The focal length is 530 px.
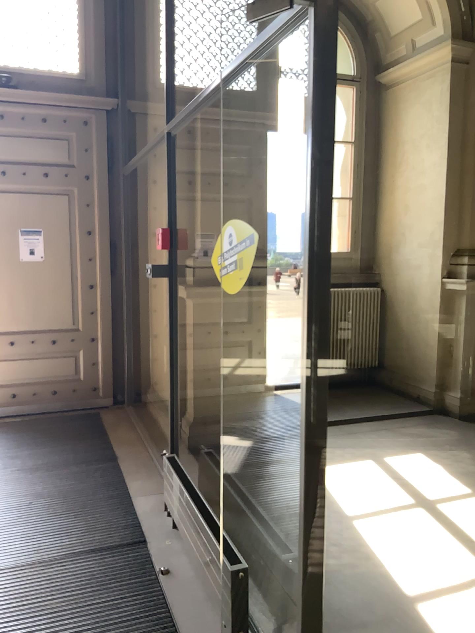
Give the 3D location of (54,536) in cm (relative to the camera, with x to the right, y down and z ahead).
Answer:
(-100, 125, 293)

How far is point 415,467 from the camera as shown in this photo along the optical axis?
12.9ft

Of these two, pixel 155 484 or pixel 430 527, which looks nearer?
pixel 430 527

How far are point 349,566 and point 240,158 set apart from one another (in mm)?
3003

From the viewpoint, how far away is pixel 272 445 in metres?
4.27

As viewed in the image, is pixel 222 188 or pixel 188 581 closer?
pixel 188 581

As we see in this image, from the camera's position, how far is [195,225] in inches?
167

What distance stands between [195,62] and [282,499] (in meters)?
3.29

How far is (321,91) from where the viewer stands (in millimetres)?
1518

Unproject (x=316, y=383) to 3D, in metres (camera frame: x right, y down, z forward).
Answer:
(0.24, 0.22, 1.59)

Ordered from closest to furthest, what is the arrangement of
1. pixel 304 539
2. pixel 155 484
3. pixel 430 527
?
1. pixel 304 539
2. pixel 430 527
3. pixel 155 484

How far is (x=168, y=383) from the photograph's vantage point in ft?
11.3

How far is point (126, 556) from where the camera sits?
2738 mm

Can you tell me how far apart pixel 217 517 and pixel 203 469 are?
1.45m

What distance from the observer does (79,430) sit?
4570mm

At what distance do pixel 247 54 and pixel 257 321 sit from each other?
2610 mm

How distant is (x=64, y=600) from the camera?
94.8 inches

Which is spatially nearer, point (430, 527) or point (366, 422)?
point (430, 527)

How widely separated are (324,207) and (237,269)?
70 centimetres

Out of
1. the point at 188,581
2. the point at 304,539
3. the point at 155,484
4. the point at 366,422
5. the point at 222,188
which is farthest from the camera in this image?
the point at 366,422

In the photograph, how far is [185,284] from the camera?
4203mm

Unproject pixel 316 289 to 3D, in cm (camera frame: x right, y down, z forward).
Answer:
(24, -6, 159)

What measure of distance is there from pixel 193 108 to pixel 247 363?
224 centimetres
